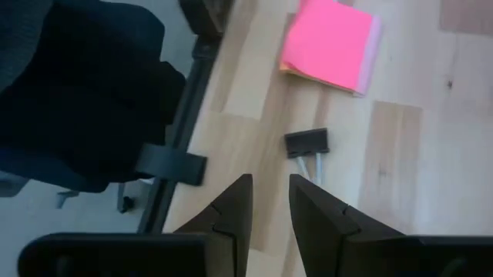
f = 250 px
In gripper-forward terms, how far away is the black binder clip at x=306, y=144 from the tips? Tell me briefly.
0.085 m more.

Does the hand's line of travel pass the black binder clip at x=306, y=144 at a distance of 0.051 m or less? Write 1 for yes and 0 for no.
1

